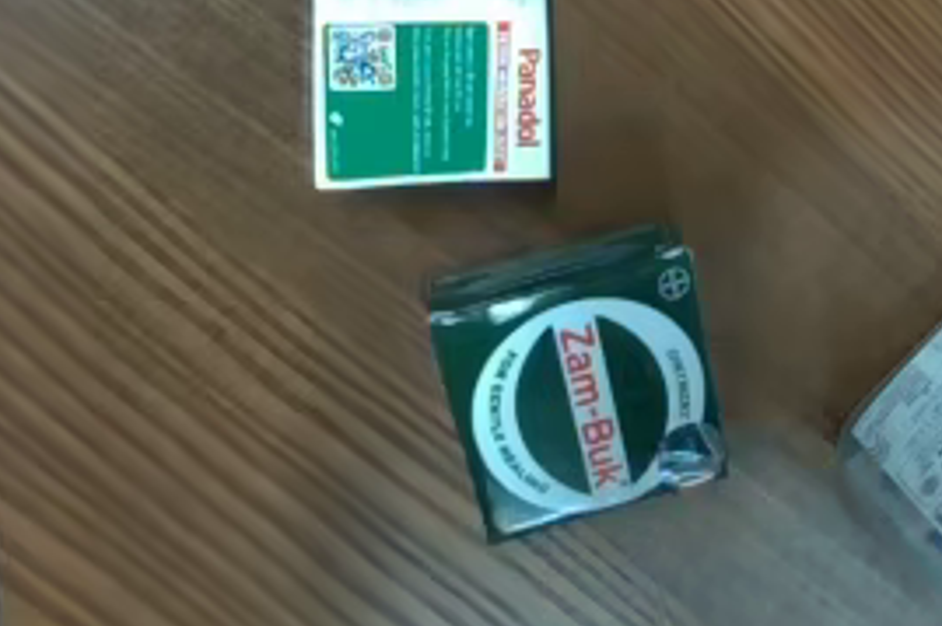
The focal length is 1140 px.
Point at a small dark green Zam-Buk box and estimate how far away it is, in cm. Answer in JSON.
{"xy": [569, 337], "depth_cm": 25.8}
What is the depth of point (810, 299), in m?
0.297
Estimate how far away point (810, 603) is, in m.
0.320
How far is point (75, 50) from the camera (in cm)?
25.2
